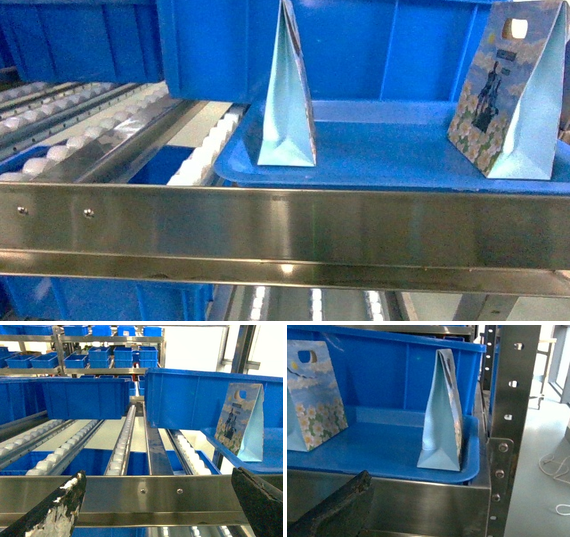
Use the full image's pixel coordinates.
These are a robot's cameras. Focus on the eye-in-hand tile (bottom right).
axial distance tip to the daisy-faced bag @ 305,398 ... 243 millimetres
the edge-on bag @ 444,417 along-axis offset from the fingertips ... 198 millimetres
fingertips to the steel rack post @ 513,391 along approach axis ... 254 millimetres
